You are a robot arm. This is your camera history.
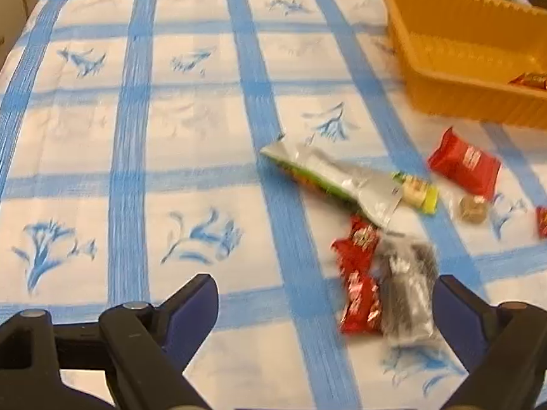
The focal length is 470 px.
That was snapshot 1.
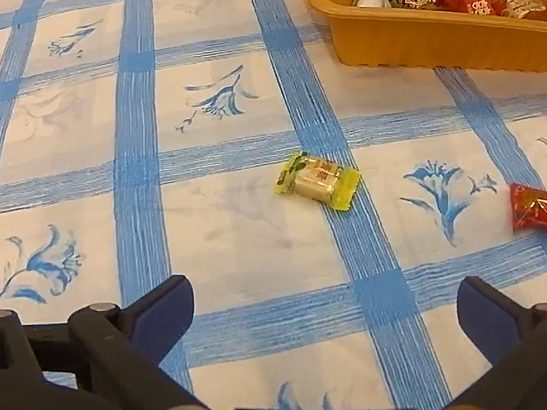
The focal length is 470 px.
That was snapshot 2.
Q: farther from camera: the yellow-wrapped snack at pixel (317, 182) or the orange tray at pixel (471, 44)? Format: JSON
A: {"result": "orange tray"}
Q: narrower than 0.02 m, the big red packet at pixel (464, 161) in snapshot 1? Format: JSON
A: {"result": false}
